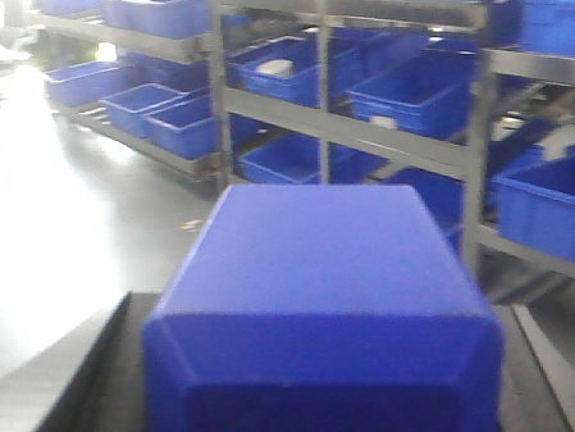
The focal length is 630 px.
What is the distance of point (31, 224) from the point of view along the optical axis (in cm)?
317.3

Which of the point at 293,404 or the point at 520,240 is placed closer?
the point at 293,404

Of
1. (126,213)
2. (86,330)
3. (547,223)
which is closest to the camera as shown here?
(86,330)

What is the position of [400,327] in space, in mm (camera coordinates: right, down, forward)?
(14, 14, 77)

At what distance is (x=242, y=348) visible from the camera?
2.96 inches

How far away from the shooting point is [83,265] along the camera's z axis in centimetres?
277.1

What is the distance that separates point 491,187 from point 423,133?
25.6 centimetres

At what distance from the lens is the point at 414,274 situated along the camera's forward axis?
0.292ft

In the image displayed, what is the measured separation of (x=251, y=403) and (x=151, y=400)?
0.051ft

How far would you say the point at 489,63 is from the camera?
1.579 m

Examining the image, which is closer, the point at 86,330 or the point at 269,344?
the point at 269,344

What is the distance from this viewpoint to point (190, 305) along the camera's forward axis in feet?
0.265

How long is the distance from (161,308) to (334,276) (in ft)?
0.080

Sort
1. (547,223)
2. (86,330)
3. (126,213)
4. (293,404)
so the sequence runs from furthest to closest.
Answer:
(126,213) > (547,223) > (86,330) > (293,404)

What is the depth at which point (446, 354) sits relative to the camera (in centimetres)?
7.3

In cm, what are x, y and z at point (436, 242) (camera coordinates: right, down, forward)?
(2.4, 0.4, 10.1)

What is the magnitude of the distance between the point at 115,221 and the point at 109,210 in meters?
0.112

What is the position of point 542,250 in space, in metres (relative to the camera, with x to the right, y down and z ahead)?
(0.686, 0.093, 1.688)

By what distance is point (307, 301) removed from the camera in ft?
0.268

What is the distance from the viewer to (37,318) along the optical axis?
7.765ft

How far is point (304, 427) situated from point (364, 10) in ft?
6.273

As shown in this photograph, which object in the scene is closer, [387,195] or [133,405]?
[133,405]

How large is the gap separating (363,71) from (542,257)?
3.077 feet
